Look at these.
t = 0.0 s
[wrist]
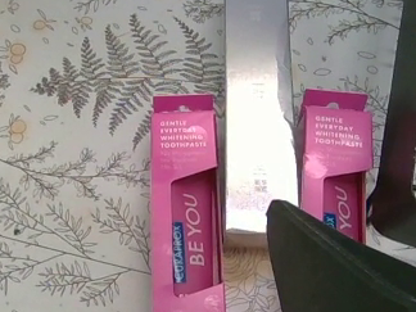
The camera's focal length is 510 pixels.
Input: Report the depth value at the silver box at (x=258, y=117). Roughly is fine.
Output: 28 cm
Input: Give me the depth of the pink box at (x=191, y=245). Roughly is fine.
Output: 27 cm
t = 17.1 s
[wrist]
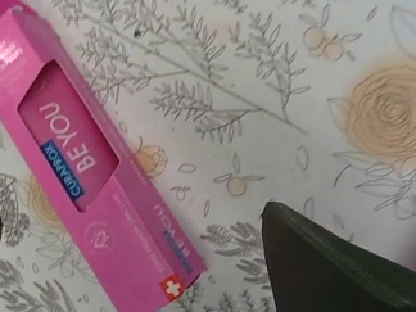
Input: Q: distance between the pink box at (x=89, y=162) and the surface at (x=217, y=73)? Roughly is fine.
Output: 7 cm
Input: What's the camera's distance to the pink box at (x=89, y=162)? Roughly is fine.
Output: 24 cm
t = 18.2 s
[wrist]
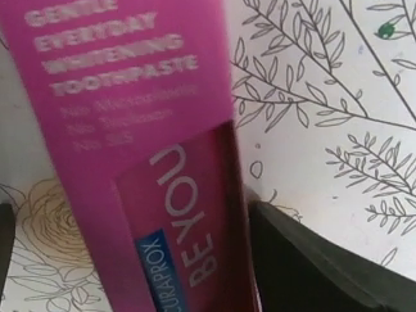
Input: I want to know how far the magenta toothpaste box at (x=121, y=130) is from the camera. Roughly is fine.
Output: 9 cm
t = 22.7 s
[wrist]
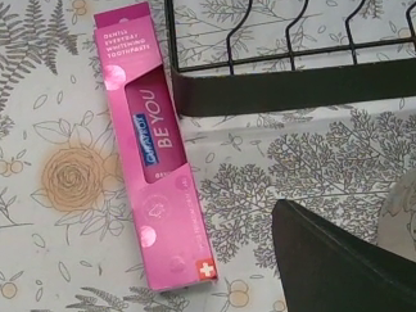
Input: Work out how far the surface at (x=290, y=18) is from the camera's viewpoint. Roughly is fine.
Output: 34 cm
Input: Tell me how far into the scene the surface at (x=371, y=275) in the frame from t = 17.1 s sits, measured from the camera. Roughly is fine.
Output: 9 cm
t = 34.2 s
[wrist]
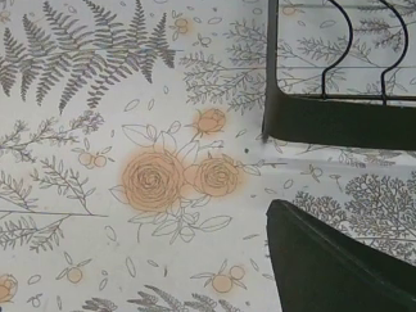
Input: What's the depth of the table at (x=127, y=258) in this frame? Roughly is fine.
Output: 31 cm
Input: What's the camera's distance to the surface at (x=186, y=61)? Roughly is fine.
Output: 36 cm
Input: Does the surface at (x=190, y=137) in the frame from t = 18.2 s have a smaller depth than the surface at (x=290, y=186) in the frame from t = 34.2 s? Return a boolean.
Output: true
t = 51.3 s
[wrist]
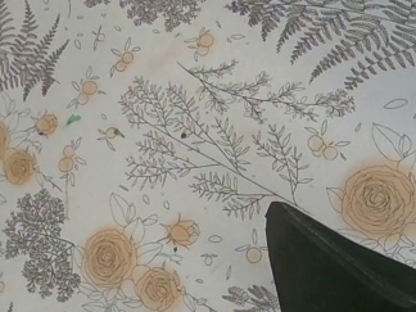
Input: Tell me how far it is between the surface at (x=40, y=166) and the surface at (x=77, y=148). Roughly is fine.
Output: 3 cm
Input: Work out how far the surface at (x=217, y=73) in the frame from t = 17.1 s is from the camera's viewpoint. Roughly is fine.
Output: 24 cm
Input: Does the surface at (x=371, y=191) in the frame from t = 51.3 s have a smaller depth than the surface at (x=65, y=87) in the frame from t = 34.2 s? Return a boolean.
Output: true
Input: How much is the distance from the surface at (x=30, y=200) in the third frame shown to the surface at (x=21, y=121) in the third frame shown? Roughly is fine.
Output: 3 cm
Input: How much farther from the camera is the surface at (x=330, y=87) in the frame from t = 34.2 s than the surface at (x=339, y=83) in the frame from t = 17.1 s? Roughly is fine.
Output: 12 cm
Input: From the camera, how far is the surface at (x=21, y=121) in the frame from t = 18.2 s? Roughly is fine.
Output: 13 cm
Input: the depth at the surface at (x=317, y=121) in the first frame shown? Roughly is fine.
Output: 29 cm
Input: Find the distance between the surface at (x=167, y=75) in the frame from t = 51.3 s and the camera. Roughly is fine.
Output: 36 cm
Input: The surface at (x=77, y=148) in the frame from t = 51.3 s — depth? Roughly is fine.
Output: 36 cm
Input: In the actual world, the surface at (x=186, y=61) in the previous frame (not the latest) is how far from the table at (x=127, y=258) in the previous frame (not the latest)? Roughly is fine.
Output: 15 cm
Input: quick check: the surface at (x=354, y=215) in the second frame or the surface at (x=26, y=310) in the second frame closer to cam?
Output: the surface at (x=354, y=215) in the second frame
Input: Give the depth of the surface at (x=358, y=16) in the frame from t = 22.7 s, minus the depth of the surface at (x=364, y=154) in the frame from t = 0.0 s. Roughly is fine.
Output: 6 cm
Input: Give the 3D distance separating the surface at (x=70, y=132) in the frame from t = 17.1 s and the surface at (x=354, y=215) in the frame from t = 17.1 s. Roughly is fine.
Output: 14 cm
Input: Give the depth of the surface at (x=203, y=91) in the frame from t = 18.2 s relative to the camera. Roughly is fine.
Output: 9 cm
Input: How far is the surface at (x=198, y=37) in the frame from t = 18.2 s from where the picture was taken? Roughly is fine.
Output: 8 cm
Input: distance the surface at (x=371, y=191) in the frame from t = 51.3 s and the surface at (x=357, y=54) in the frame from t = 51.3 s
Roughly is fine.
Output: 9 cm
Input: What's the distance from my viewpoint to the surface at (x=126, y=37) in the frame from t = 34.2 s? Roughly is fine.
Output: 37 cm
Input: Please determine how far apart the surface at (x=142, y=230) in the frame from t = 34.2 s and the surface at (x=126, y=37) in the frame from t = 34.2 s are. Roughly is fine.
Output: 15 cm
